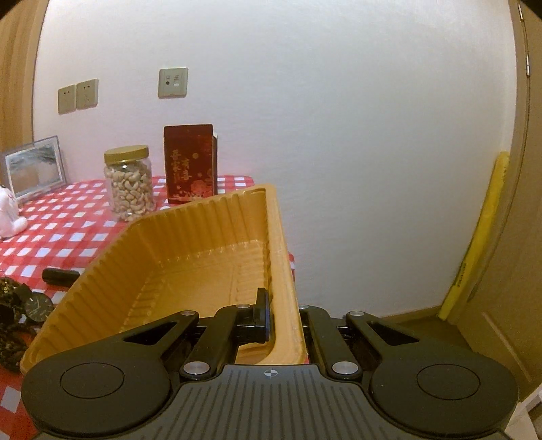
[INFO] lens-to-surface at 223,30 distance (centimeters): 52.9
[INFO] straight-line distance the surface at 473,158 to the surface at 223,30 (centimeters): 109.5
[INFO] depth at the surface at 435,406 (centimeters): 3.5
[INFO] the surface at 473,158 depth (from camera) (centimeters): 81.4
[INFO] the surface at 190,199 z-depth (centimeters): 51.5
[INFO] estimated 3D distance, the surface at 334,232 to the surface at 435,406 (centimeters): 87.3
